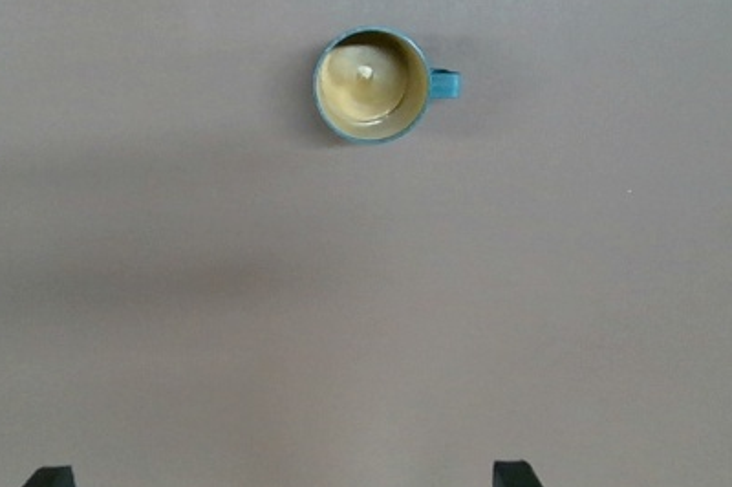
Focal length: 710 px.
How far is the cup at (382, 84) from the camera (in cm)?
58.0
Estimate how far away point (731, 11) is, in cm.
57.0
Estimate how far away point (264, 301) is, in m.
0.63
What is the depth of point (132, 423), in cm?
66.5
